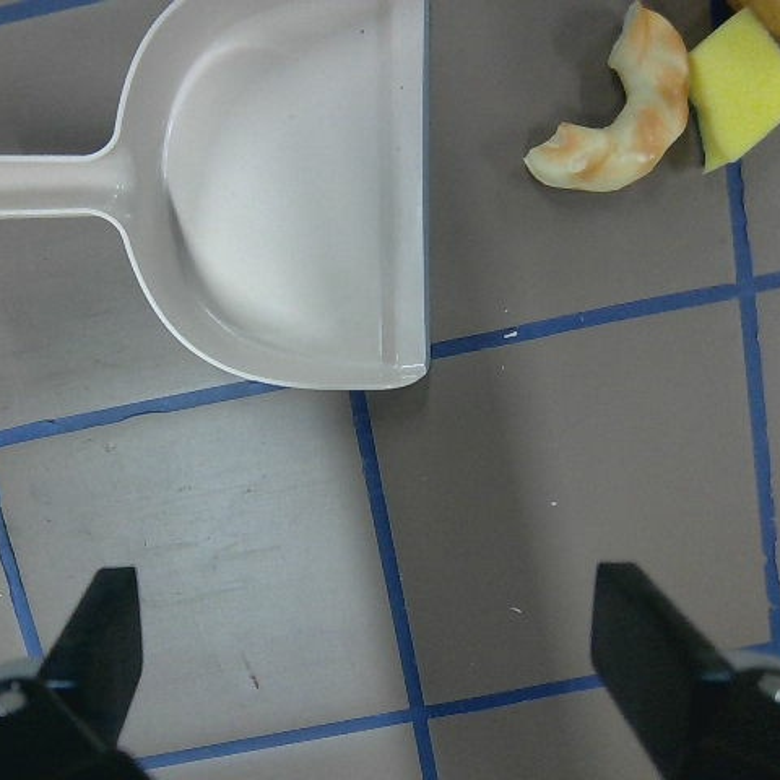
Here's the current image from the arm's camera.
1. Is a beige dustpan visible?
yes
